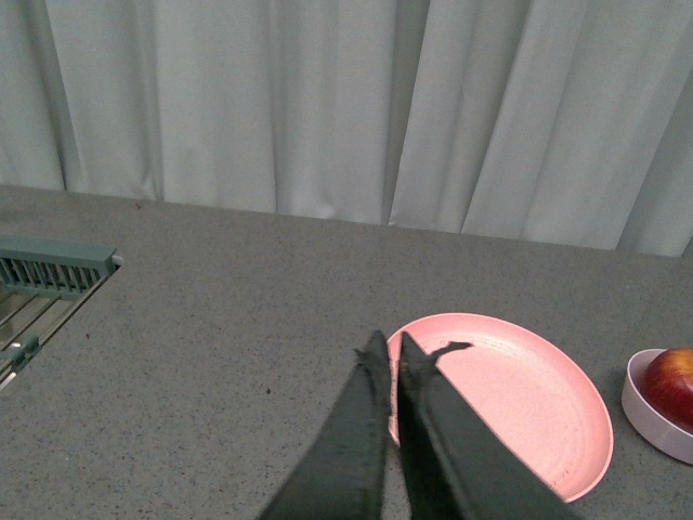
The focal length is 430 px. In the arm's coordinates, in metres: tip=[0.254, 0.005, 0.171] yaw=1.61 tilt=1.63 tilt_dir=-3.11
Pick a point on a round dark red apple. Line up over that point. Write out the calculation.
Round dark red apple: at (667, 381)
Going straight down, the gripper lands at: (389, 345)
Gap right in the image ≈ 0.305 m
Gap up in the image ≈ 0.230 m (as if seen from straight overhead; perspective puts the point's pixel below the landing spot)
Image right, in the arm's axes = (cos(yaw), sin(yaw)) = (cos(1.61), sin(1.61)) = (-0.039, 0.999)
Image up, in the arm's axes = (-sin(yaw), cos(yaw)) = (-0.999, -0.039)
Move = gap right × image right + gap up × image up = 0.305 × (-0.039, 0.999) + 0.230 × (-0.999, -0.039) = (-0.242, 0.296) m
Goal = tip + move = (0.254, 0.005) + (-0.242, 0.296) = (0.012, 0.301) m
Distance to move = √((-0.242)² + 0.296²) = 0.382 m
Already lined up (within 0.02 m)? 0.382 ≥ 0.02, so no
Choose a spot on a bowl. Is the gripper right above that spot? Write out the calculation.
Bowl: at (663, 433)
Going straight down, the gripper lands at: (389, 345)
Gap right in the image ≈ 0.294 m
Gap up in the image ≈ 0.202 m (as if seen from straight overhead; perspective puts the point's pixel below the landing spot)
Image right, in the arm's axes = (cos(yaw), sin(yaw)) = (cos(1.61), sin(1.61)) = (-0.039, 0.999)
Image up, in the arm's axes = (-sin(yaw), cos(yaw)) = (-0.999, -0.039)
Move = gap right × image right + gap up × image up = 0.294 × (-0.039, 0.999) + 0.202 × (-0.999, -0.039) = (-0.213, 0.286) m
Goal = tip + move = (0.254, 0.005) + (-0.213, 0.286) = (0.041, 0.291) m
Distance to move = √((-0.213)² + 0.286²) = 0.357 m
Lined up (within 0.02 m)? 0.357 ≥ 0.02, so no
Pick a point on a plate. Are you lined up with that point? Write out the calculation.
Plate: at (531, 392)
Going straight down, the gripper lands at: (389, 345)
Gap right in the image ≈ 0.195 m
Gap up in the image ≈ 0.262 m (as if seen from straight overhead; perspective puts the point's pixel below the landing spot)
Image right, in the arm's axes = (cos(yaw), sin(yaw)) = (cos(1.61), sin(1.61)) = (-0.039, 0.999)
Image up, in the arm's axes = (-sin(yaw), cos(yaw)) = (-0.999, -0.039)
Move = gap right × image right + gap up × image up = 0.195 × (-0.039, 0.999) + 0.262 × (-0.999, -0.039) = (-0.269, 0.185) m
Goal = tip + move = (0.254, 0.005) + (-0.269, 0.185) = (-0.015, 0.190) m
Distance to move = √((-0.269)² + 0.185²) = 0.326 m
Lined up (within 0.02 m)? 0.326 ≥ 0.02, so no
